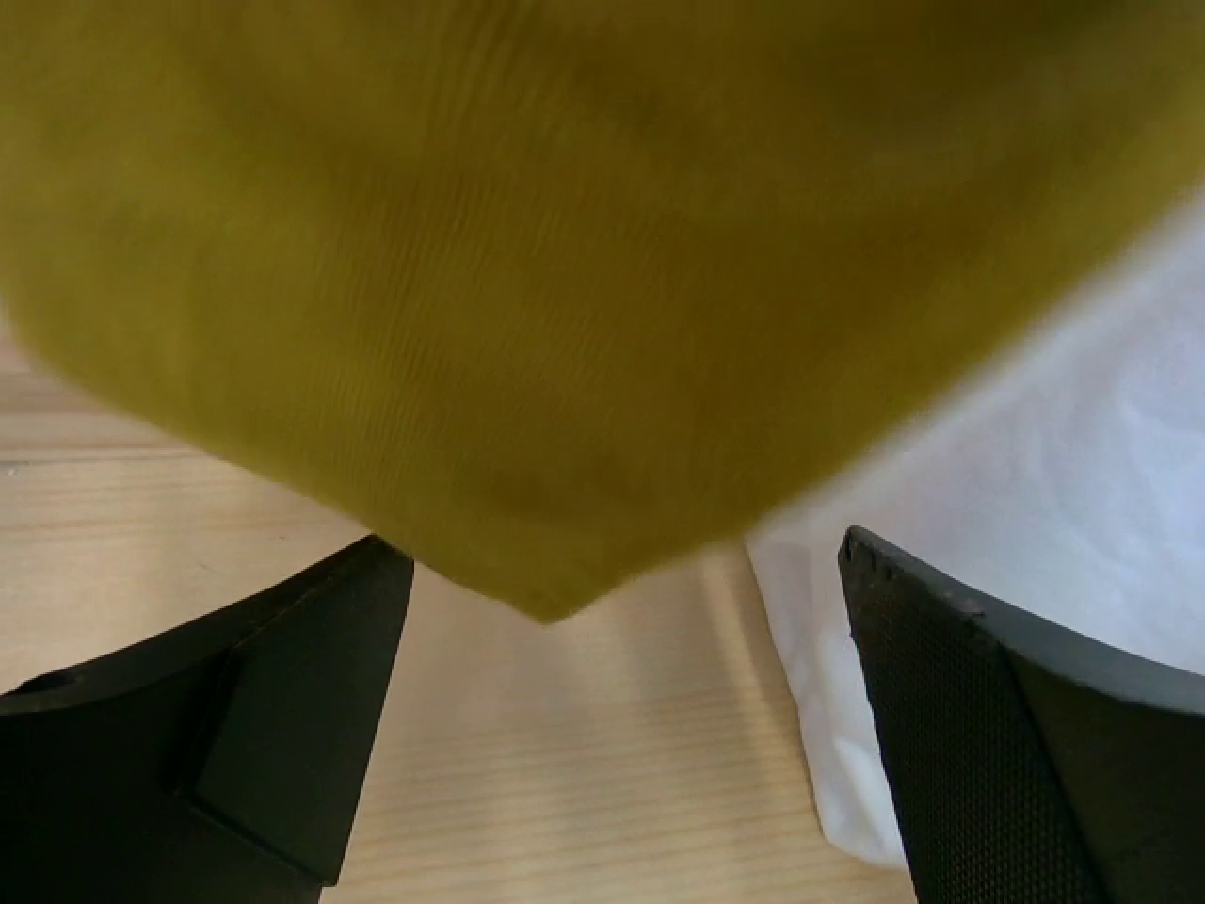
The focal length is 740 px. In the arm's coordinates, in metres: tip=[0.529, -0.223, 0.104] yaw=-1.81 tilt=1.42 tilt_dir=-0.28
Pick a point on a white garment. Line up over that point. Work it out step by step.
White garment: at (1047, 488)
Where the gripper would land: (553, 650)
Offset right in the image ≈ 0.189 m
Offset up in the image ≈ 0.076 m
Image right, in the arm's axes = (cos(yaw), sin(yaw)) = (cos(-1.81), sin(-1.81)) = (-0.237, -0.972)
Image up, in the arm's axes = (-sin(yaw), cos(yaw)) = (0.972, -0.237)
Move = offset right × image right + offset up × image up = 0.189 × (-0.237, -0.972) + 0.076 × (0.972, -0.237) = (0.029, -0.202) m
Goal = tip + move = (0.529, -0.223) + (0.029, -0.202) = (0.558, -0.425) m
Distance to move = √(0.029² + (-0.202)²) = 0.204 m
Already lined up (within 0.02 m)? 0.204 ≥ 0.02, so no
